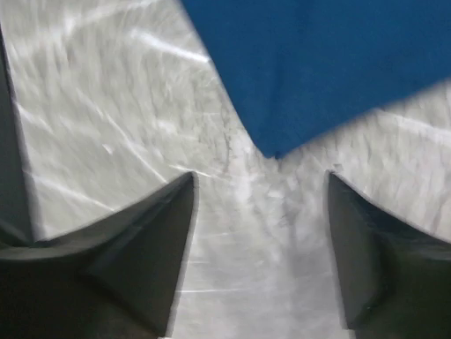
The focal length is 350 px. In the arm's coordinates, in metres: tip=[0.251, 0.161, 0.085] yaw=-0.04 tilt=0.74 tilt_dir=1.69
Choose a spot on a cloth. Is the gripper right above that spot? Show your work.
Cloth: pixel (323, 25)
Where the gripper would land: (280, 152)
Gap right in the picture ~ 0.025 m
Gap up in the picture ~ 0.076 m
Picture right, in the arm's axes = (cos(yaw), sin(yaw)) = (cos(-0.04), sin(-0.04)) = (0.999, -0.040)
Picture up, in the arm's axes = (-sin(yaw), cos(yaw)) = (0.040, 0.999)
Move = gap right * picture right + gap up * picture up = 0.025 * (0.999, -0.040) + 0.076 * (0.040, 0.999) = (0.028, 0.075) m
Target = tip + move = (0.251, 0.161) + (0.028, 0.075) = (0.279, 0.236) m
Length of the move = sqrt(0.028**2 + 0.075**2) = 0.080 m
Lined up (within 0.02 m)? 0.080 >= 0.02, so no
